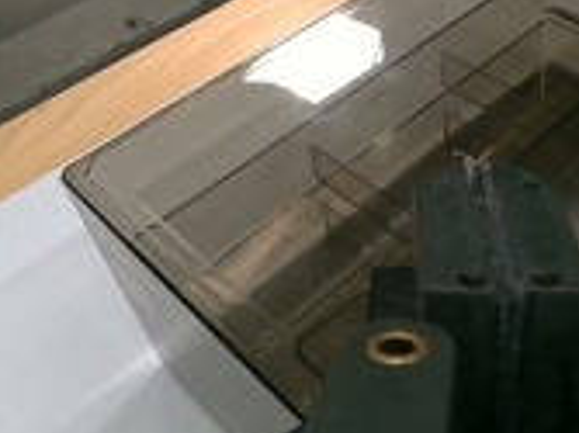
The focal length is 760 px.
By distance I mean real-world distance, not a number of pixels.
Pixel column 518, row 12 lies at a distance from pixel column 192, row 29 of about 21.3 centimeters.
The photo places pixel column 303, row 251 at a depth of 28.9 centimeters.
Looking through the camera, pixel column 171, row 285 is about 18.1 centimeters away.
